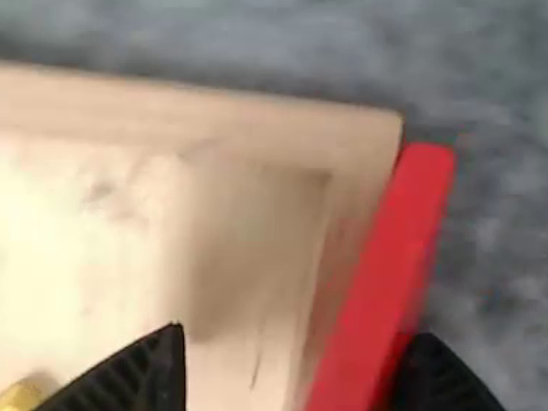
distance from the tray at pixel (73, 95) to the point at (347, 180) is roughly five centimetres
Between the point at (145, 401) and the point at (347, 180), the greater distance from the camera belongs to the point at (347, 180).
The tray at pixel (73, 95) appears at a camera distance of twelve centimetres.
